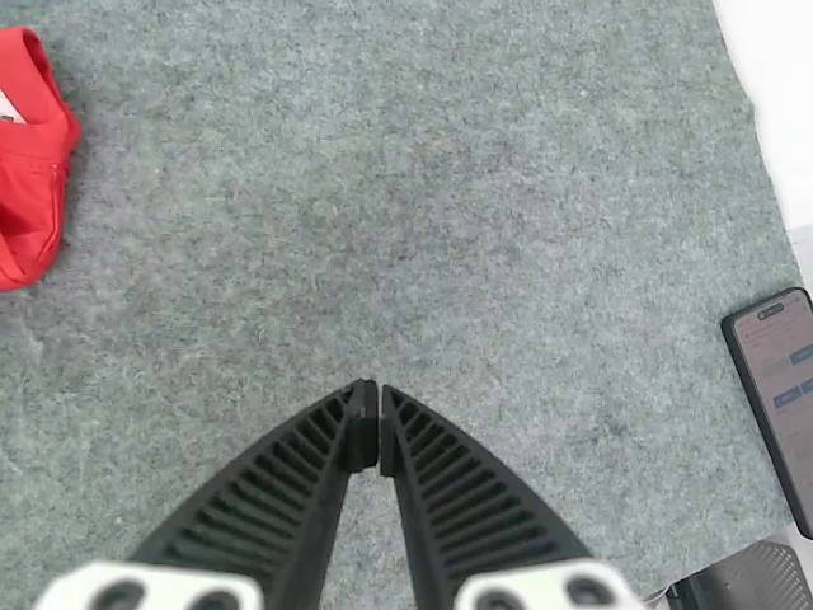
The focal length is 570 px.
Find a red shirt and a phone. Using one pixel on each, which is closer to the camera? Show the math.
Red shirt: at (34, 149), depth ≈ 25.9 cm
Phone: at (769, 336), depth ≈ 40.0 cm
Depths: 25.9 < 40.0
Closer to the camera: red shirt
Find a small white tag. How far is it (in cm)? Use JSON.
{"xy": [9, 113], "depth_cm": 25.4}
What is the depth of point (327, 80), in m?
0.34
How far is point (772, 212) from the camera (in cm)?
43.3
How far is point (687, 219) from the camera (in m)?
0.41
